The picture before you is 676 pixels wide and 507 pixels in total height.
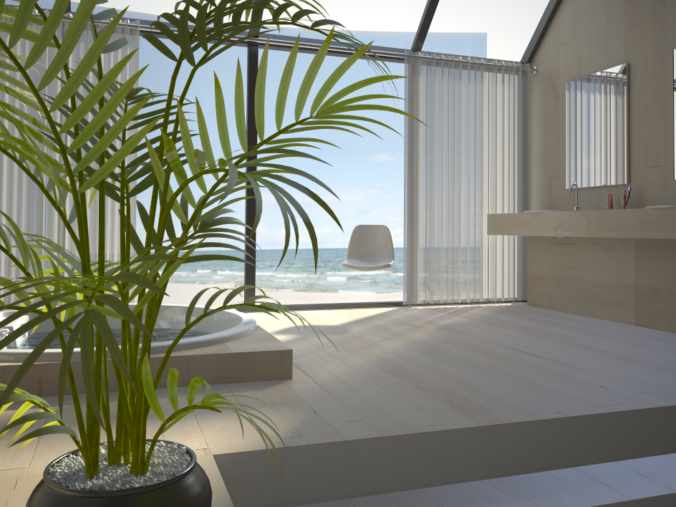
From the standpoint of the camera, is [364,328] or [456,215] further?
[456,215]

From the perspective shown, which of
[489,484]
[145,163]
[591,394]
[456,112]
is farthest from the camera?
[456,112]

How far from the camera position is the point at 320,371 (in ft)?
9.43

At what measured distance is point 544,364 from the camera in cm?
305

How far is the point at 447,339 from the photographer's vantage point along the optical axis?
3.72 meters

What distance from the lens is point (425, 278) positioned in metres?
5.20

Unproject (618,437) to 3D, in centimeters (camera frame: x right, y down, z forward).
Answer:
(99, 65, 228)

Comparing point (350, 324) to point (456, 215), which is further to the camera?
point (456, 215)

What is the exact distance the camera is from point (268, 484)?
1.87 meters

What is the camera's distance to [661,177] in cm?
424

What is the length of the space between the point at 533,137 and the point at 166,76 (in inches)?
432

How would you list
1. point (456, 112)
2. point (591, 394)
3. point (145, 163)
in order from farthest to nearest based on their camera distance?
1. point (456, 112)
2. point (591, 394)
3. point (145, 163)

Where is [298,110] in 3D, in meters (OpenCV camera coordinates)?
(-0.07, -0.24, 1.04)

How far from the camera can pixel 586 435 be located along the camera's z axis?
7.33 feet

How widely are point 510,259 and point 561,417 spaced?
3418mm

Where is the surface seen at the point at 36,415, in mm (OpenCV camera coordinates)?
(-465, 249, 996)

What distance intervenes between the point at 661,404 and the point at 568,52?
3.54 m

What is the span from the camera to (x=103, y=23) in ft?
14.2

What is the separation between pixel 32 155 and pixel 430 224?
4.43 metres

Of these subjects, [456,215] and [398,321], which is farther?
[456,215]

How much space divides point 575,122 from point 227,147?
452 cm

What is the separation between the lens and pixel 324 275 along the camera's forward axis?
1546 centimetres

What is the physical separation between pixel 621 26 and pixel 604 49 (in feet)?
0.69
